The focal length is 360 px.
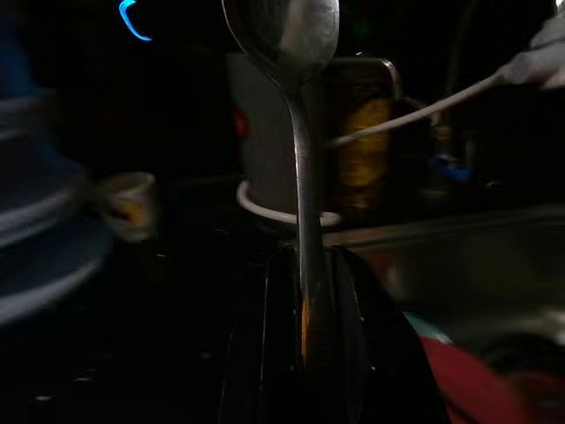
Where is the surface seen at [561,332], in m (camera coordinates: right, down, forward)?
(0.419, 0.194, 0.533)

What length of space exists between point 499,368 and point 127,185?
546mm

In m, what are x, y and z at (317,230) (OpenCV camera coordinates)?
(0.010, 0.008, 0.103)

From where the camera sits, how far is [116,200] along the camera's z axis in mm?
478

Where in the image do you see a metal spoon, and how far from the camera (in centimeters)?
[284,36], 13.4 centimeters

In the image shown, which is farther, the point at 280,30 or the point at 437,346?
the point at 437,346

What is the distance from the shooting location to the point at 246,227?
534mm

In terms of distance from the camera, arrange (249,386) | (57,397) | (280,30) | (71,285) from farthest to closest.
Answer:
(71,285) > (57,397) > (280,30) > (249,386)

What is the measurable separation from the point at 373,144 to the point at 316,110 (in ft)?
0.393

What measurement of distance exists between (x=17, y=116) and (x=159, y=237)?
0.780ft

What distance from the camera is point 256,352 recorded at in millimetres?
67

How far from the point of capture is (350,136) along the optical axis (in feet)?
1.642

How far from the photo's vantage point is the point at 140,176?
0.542 meters

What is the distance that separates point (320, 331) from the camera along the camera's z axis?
0.080m

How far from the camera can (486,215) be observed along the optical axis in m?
0.523

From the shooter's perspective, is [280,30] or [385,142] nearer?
[280,30]

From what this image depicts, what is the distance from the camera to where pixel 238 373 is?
0.064m

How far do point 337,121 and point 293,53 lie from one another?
0.386 metres
